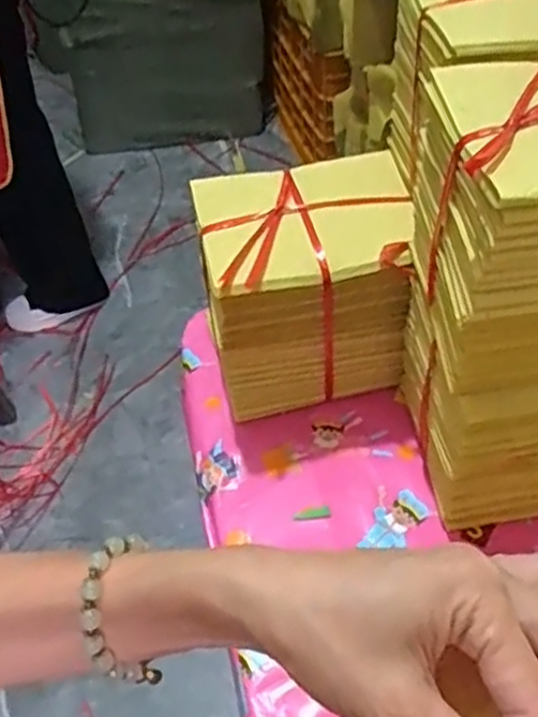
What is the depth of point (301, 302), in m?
0.499
